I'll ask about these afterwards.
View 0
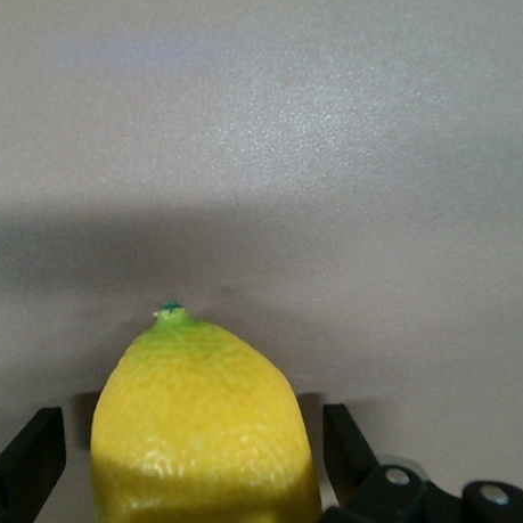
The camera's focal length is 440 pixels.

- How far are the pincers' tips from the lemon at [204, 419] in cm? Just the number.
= 6.5
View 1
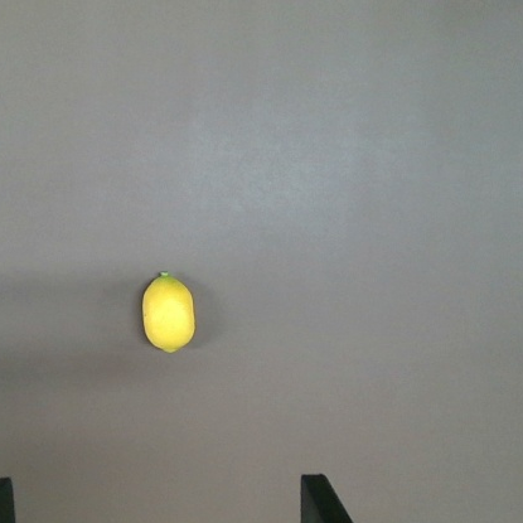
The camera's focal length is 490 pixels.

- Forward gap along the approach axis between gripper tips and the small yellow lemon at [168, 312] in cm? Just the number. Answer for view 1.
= 38.8
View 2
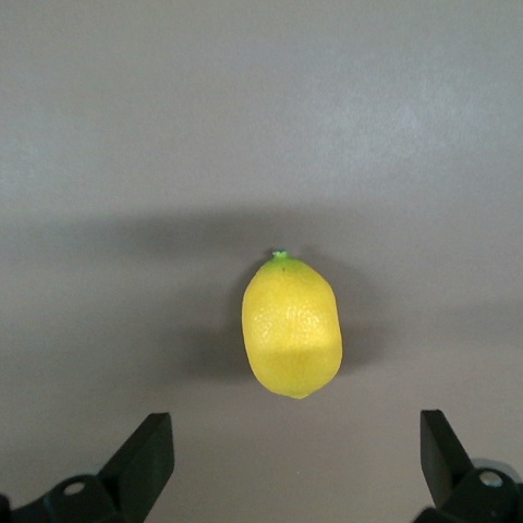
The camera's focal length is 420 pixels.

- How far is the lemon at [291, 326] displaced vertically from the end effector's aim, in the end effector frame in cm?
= up 1.5
